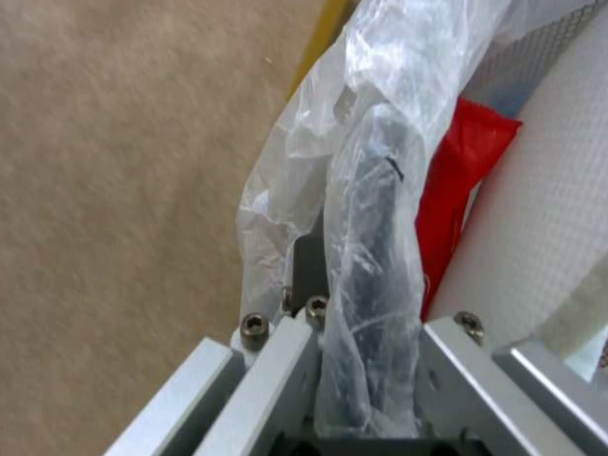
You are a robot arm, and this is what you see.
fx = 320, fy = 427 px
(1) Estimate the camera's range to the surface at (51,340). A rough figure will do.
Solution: 33 cm.
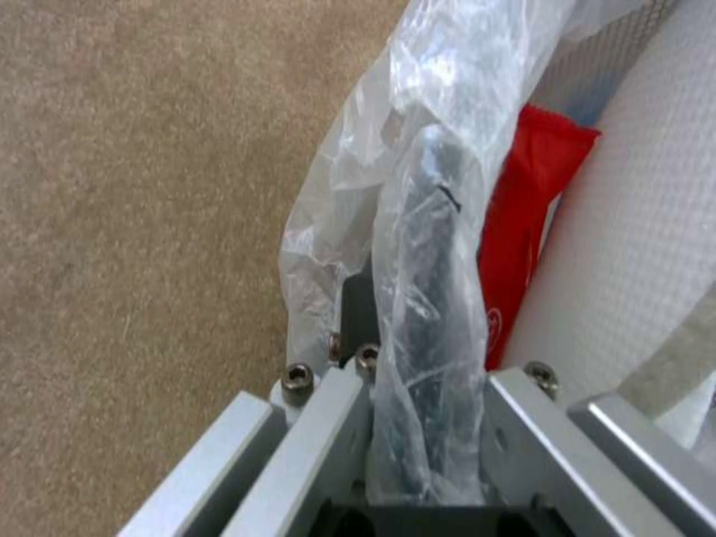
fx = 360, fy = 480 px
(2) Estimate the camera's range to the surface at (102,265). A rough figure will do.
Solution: 28 cm.
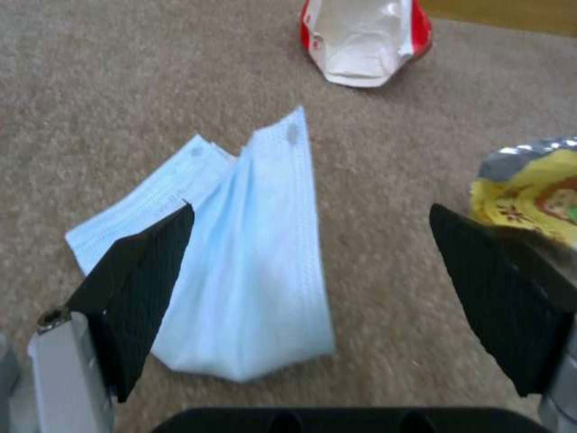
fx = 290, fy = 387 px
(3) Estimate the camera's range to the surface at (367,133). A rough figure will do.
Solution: 29 cm.
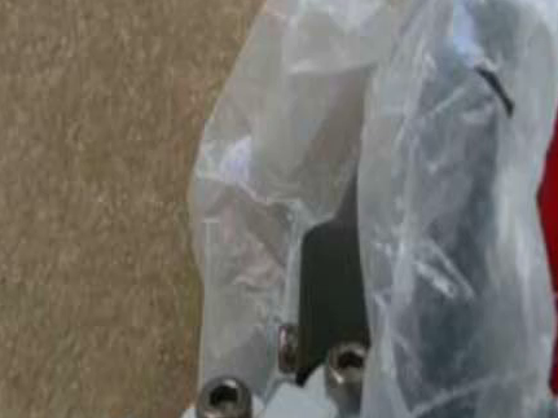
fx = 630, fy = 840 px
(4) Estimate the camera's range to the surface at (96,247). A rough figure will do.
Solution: 32 cm.
